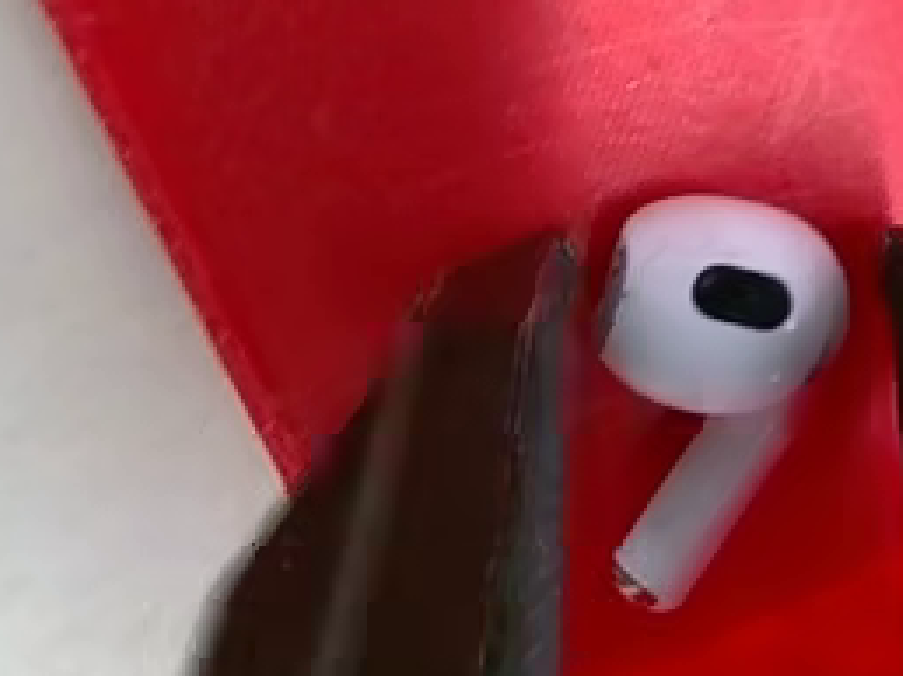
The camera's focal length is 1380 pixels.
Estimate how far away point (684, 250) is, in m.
0.10
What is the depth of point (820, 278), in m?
0.10
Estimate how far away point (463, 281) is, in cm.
8.3
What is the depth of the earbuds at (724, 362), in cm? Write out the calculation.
Physical size ≈ 2.6 cm
Opposite edges: (724, 197), (724, 534)
Apparent size = 534 - 197 = 337 px
Depth = focal length × physical size / apparent size = 1380 × 2.6 / 337 = 10.6 cm
